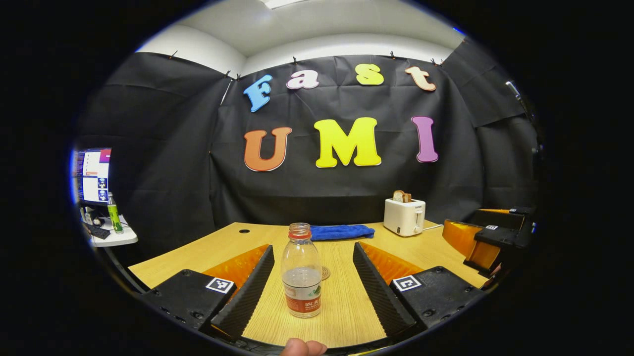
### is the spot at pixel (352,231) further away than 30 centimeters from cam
Yes

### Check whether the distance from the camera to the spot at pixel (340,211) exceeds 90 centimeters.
No

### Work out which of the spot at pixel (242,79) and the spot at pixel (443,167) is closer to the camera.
The spot at pixel (443,167)

